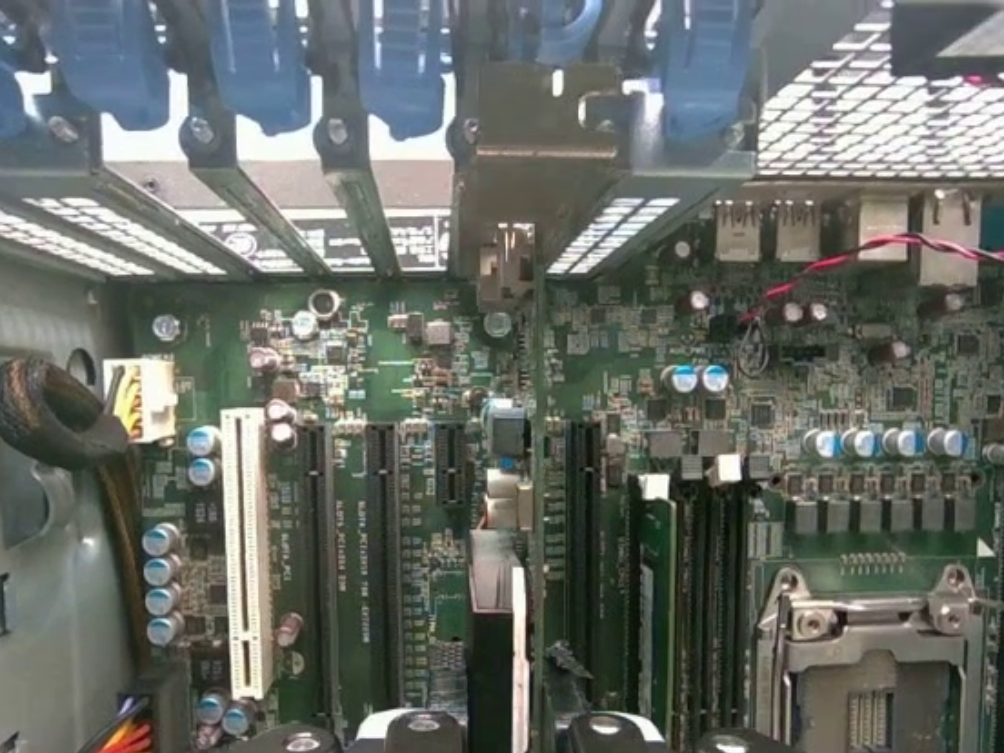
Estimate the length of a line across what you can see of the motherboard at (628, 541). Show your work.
Real span ≈ 27.1 cm
Edge pixels: (146, 578), (1001, 513)
Apparent span = √((1001 − 146)² + (578 − 513)²) = 857 px
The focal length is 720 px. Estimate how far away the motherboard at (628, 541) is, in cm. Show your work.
Distance from the camera = focal length × real span / apparent span = 720 × 27.1 / 857 = 22.8 cm
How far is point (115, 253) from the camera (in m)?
0.172
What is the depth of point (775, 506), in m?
0.226
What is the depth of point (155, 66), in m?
0.098
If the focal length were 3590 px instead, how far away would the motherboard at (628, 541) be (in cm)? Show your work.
Distance from the camera = focal length × real span / apparent span = 3590 × 27.1 / 857 = 113.5 cm
